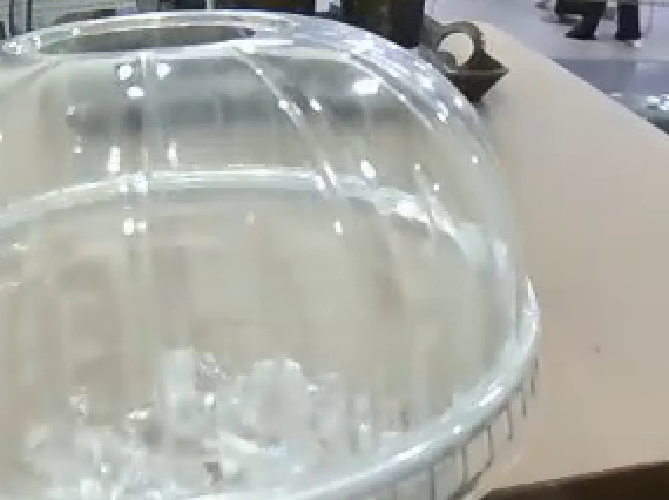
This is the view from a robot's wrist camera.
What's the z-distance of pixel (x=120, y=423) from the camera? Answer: 8.5 centimeters
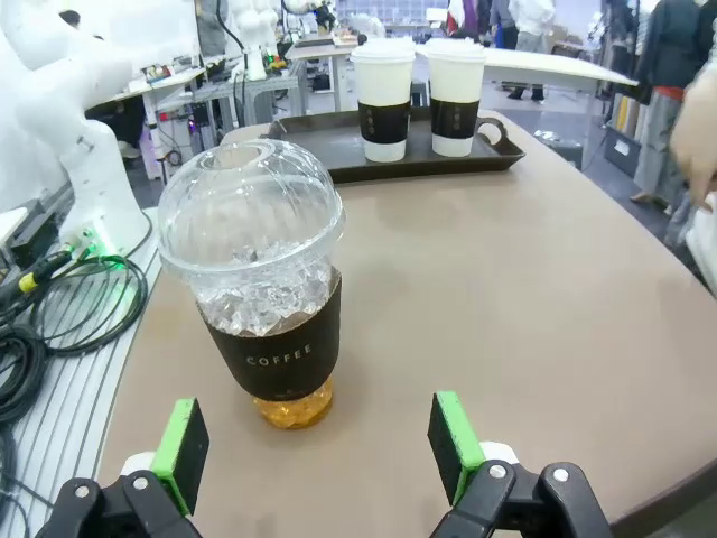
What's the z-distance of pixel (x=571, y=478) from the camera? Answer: 8.1 centimeters
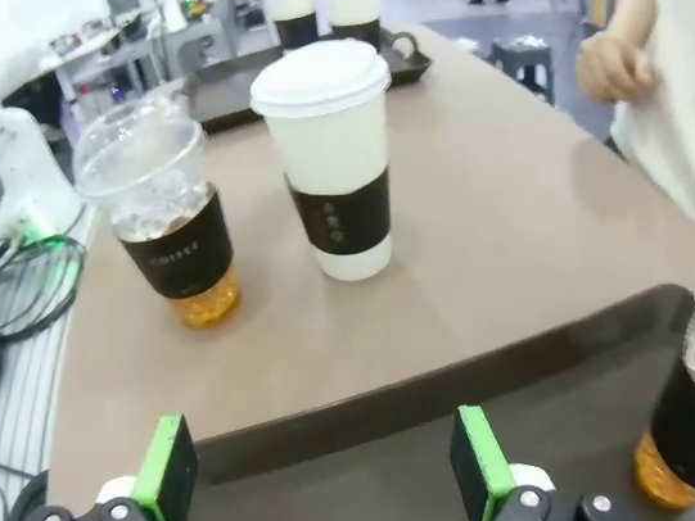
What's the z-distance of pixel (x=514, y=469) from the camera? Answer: 9.7 centimeters
